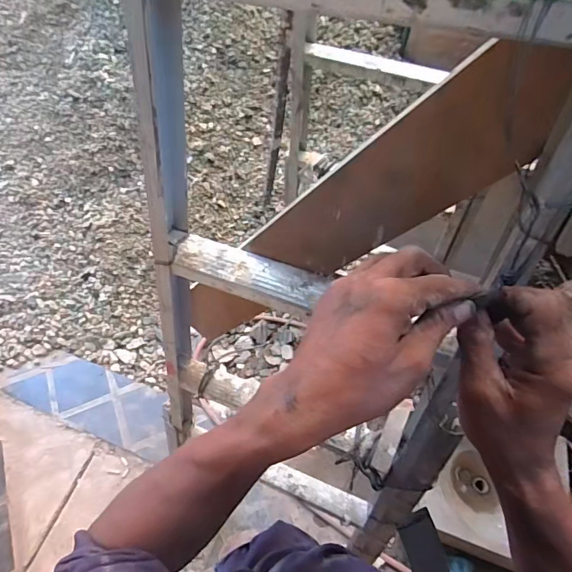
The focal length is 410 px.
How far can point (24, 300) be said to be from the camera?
166.9 centimetres

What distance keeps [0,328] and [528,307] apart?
6.253 feet

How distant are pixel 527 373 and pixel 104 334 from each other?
1.660 meters

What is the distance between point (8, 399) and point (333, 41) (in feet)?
7.128

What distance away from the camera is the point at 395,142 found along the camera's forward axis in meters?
0.364

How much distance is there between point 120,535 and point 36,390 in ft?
5.005

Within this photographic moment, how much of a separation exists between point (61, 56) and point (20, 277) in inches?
44.09

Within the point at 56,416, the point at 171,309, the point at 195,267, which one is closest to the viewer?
the point at 195,267

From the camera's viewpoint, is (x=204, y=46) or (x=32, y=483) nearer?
(x=32, y=483)

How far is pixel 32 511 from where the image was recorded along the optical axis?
4.287ft

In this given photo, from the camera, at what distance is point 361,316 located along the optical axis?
249 millimetres

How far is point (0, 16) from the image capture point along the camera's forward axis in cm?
201.9

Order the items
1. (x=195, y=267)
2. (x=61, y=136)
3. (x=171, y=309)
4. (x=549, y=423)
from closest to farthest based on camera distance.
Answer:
(x=549, y=423) < (x=195, y=267) < (x=171, y=309) < (x=61, y=136)

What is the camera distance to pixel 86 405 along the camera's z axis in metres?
1.506

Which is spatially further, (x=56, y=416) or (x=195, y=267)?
(x=56, y=416)

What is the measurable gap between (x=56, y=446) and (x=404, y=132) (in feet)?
5.164

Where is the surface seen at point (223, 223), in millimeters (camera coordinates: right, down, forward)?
(-286, -283, 1841)

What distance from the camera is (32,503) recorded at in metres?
1.316

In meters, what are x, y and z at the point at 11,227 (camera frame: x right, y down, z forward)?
(-1.247, -0.268, 1.762)

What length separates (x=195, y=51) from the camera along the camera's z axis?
6.080ft

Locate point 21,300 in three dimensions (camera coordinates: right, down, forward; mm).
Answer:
(-1131, 64, 1662)

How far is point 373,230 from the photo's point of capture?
436 mm

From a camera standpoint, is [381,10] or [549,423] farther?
[549,423]
